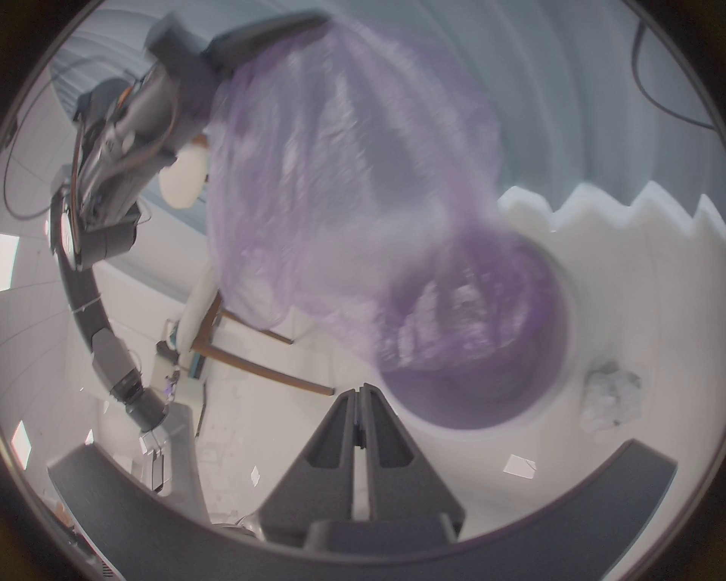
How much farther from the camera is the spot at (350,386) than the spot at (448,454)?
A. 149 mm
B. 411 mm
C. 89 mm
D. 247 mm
D
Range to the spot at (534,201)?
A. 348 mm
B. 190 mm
A
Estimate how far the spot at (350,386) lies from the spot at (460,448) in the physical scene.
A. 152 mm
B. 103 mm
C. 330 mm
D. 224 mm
C
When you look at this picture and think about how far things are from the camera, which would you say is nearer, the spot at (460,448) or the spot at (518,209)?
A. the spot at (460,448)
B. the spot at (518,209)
A
